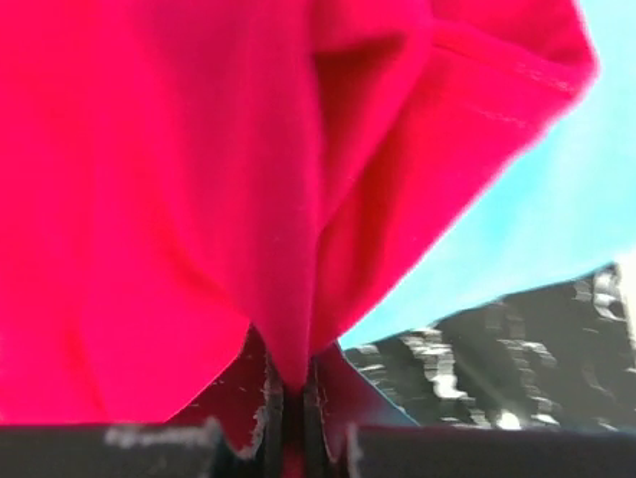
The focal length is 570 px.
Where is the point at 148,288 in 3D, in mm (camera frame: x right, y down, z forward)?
(-47, 14, 155)

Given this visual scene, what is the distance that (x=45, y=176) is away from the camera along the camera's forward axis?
15.5 centimetres

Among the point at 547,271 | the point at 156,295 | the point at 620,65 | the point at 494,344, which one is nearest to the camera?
the point at 156,295

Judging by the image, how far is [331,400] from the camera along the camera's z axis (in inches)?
3.48

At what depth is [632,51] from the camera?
243 mm

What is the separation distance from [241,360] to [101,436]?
7.7 cm

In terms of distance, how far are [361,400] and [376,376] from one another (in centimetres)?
20.9

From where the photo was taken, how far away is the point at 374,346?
28.5cm

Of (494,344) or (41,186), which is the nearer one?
(41,186)

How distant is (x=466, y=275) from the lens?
245mm

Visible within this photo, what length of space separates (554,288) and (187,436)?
312 mm

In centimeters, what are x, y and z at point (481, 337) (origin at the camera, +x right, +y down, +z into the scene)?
(8.9, 5.4, 30.7)

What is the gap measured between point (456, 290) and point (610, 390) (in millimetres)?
186

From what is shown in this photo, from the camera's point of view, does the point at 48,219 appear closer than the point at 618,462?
No

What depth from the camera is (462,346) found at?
30.5cm

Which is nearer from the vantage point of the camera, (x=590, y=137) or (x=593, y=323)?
(x=590, y=137)

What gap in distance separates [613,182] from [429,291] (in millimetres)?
108

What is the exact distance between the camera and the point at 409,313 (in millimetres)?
243

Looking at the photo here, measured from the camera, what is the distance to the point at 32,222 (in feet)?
0.521

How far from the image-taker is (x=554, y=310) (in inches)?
12.55

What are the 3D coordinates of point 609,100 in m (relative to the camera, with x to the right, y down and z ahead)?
(0.126, -0.060, 0.248)

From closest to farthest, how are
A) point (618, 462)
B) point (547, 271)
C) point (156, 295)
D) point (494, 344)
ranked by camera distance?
point (618, 462)
point (156, 295)
point (547, 271)
point (494, 344)

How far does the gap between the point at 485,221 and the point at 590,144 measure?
0.203 ft
